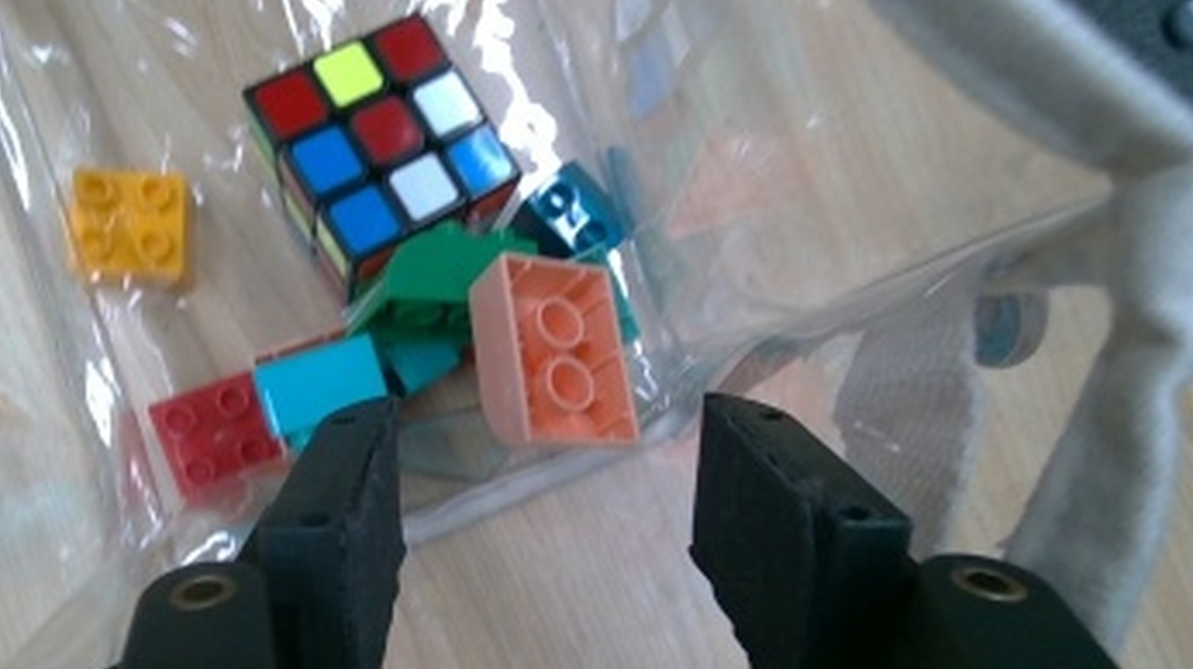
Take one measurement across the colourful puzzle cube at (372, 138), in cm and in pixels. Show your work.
Real span ≈ 5.4 cm
Opposite edges: (325, 54), (423, 228)
Span in pixels = sqrt((423 - 325)^2 + (228 - 54)^2) = 200 px
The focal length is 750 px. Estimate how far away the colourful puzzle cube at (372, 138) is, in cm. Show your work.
Distance from the camera = focal length * real span / span in pixels = 750 * 5.4 / 200 = 20.3 cm
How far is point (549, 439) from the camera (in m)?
0.169
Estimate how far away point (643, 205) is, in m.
0.276
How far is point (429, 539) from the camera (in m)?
0.245
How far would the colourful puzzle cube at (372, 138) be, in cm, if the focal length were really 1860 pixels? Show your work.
Distance from the camera = focal length * real span / span in pixels = 1860 * 5.4 / 200 = 50.2 cm
